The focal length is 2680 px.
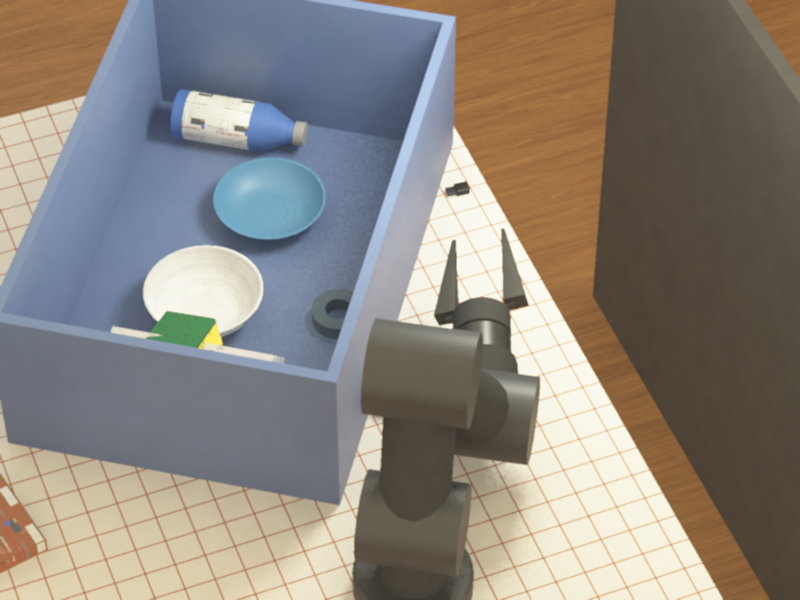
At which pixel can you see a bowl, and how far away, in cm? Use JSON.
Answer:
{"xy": [205, 286], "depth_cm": 328.4}

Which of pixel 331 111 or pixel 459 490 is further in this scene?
pixel 331 111

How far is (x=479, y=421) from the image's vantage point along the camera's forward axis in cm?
290.0

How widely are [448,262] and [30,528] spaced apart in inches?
22.89

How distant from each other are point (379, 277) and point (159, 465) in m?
0.34

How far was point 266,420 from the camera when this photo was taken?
9.790 ft

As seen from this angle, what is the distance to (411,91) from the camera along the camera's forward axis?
3.39 m

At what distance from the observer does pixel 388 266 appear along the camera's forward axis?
311.7 centimetres

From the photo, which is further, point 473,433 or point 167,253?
point 167,253

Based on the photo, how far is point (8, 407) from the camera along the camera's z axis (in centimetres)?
307.9

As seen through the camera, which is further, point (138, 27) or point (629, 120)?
point (629, 120)

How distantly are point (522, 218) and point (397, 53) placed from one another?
1053 mm

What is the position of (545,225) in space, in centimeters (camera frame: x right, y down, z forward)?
(23.6, -12.1, 435.1)

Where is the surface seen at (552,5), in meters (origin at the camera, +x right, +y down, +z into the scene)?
(0.268, -0.517, 4.702)

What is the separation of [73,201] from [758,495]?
45.26 inches

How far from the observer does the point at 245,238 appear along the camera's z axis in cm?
334.3

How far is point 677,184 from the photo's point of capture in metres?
3.75

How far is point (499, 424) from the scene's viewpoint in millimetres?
2959
